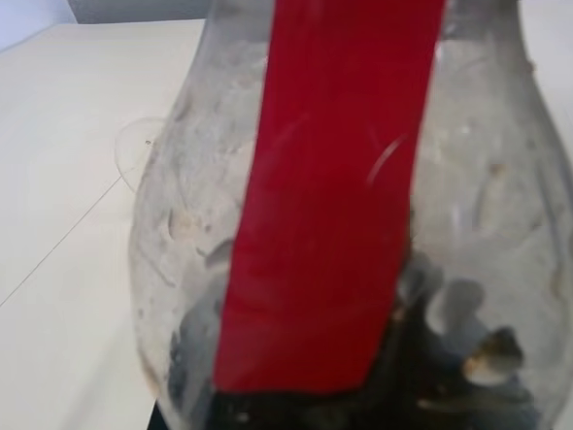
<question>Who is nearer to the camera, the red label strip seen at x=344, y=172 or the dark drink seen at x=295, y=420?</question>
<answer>The dark drink</answer>
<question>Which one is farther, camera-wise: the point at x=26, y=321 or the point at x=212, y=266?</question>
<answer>The point at x=26, y=321</answer>
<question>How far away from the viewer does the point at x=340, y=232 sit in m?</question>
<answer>About 0.119m</answer>
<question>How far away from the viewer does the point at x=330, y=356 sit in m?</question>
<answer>About 0.085m</answer>
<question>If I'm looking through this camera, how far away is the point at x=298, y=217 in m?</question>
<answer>About 0.122m</answer>
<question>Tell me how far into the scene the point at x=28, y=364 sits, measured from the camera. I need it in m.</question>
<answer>About 0.183m</answer>
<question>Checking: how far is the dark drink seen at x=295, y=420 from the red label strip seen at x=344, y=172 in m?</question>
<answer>About 0.092m</answer>
